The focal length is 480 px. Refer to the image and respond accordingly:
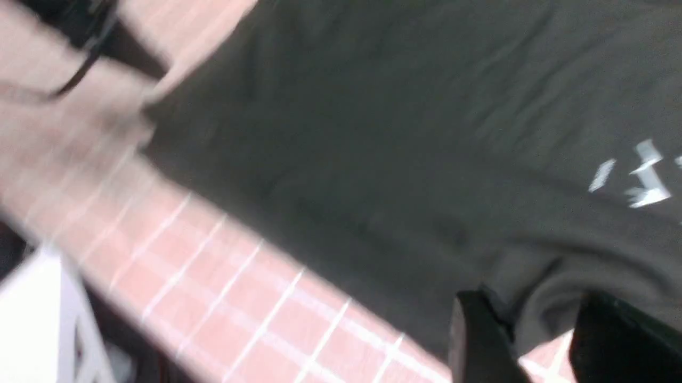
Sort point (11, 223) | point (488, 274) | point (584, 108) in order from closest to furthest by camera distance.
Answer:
point (488, 274), point (584, 108), point (11, 223)

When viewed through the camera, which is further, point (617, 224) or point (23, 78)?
point (23, 78)

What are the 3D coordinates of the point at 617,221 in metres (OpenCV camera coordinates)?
(0.198, 0.016, 0.361)

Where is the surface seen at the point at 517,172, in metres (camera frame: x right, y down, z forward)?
(0.136, -0.023, 0.396)

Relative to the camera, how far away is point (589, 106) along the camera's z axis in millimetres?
413

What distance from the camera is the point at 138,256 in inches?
16.87

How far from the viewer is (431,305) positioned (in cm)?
35.5

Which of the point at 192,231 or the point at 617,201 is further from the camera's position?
the point at 192,231

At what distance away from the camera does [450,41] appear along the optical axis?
48.2 cm

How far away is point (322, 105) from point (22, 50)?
43.3 centimetres

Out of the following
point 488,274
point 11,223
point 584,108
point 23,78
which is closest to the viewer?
point 488,274

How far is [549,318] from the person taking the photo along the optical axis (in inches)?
13.19

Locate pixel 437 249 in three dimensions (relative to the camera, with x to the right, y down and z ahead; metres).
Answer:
(0.067, 0.038, 0.375)

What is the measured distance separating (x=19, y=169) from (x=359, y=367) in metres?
0.423

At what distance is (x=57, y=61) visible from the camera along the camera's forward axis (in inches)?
23.49

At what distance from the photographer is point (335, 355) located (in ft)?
1.152

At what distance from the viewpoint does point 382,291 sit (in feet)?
1.206

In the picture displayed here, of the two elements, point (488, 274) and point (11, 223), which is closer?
point (488, 274)

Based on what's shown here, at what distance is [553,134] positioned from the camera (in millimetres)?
407

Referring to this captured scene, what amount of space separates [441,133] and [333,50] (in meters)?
0.161

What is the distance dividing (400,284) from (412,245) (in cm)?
3.4

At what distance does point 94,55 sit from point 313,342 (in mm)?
269

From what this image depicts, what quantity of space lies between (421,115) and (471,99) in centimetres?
4.7
